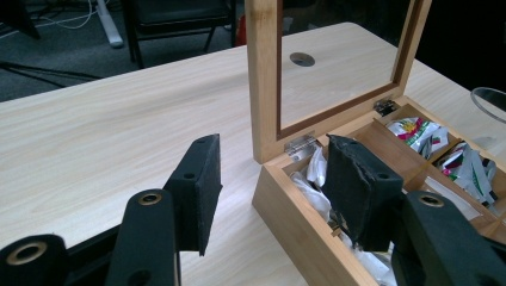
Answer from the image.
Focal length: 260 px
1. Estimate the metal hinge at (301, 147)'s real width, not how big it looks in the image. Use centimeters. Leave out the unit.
1.8
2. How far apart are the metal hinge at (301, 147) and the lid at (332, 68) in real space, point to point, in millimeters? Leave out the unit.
79
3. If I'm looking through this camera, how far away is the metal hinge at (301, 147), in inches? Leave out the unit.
9.8
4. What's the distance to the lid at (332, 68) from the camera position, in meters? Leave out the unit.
0.241
